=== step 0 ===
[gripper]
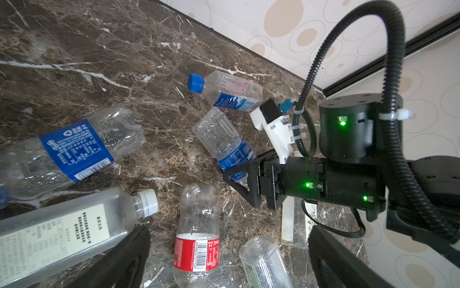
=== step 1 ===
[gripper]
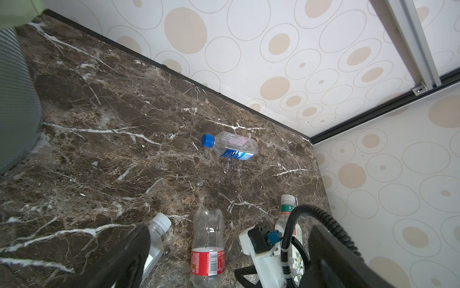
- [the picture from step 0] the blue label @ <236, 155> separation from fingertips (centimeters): 19.6
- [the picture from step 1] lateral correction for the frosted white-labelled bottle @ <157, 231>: left
